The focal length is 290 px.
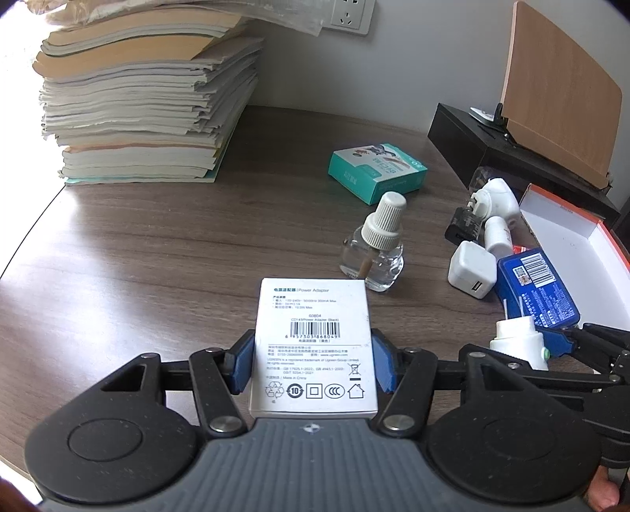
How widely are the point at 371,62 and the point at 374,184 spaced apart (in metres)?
0.324

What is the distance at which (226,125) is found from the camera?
27.9cm

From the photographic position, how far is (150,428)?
2.07 inches

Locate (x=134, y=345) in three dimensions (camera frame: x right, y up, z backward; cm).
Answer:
(-12.0, -5.1, -16.5)

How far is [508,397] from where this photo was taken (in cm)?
6.1

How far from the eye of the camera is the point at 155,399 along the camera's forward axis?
67 millimetres

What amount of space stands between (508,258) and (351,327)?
192 millimetres

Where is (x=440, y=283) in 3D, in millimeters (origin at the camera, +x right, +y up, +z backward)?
(112, -13, -245)

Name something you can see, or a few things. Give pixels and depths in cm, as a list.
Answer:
- ribbed white cap (385,222): 18.8 cm
- white rectangular cardboard power-adapter box (312,347): 13.6 cm

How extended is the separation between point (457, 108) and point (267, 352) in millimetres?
590

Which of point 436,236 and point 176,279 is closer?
point 176,279

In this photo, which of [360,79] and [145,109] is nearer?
[145,109]

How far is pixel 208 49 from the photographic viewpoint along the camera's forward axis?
221 millimetres

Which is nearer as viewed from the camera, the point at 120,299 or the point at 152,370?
the point at 152,370

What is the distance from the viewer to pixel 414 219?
0.302 m

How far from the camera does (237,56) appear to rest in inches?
10.22

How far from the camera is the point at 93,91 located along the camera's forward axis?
18.5 centimetres

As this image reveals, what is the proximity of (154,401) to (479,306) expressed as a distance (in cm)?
25.6
